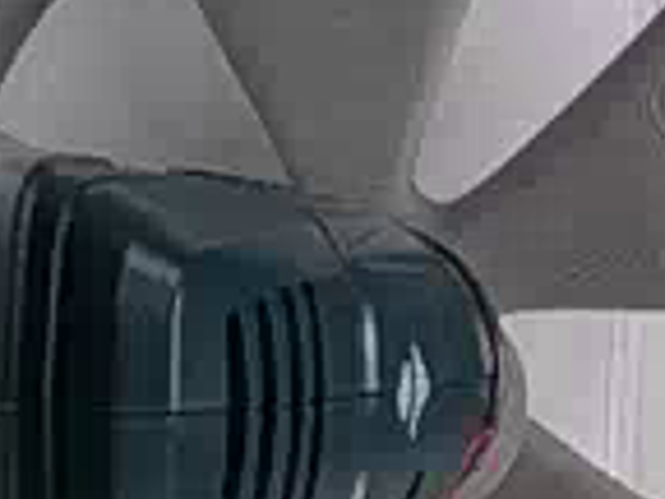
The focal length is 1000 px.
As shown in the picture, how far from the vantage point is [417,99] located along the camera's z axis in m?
0.28

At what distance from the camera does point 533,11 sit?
361 millimetres

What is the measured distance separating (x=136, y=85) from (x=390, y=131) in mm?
117

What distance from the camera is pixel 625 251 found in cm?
27.9

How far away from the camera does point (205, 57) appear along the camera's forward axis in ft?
1.16

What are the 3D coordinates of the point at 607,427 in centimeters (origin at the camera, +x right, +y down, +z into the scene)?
(10.7, 7.0, 38.7)

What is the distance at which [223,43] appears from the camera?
0.28 m

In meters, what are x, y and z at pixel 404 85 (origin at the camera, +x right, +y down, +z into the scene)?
(0.019, -0.043, 0.273)

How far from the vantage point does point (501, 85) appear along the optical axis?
364 mm

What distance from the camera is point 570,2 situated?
361 mm

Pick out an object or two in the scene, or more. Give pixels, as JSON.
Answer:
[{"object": "drill", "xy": [150, 381]}]

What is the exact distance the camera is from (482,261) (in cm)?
29.0
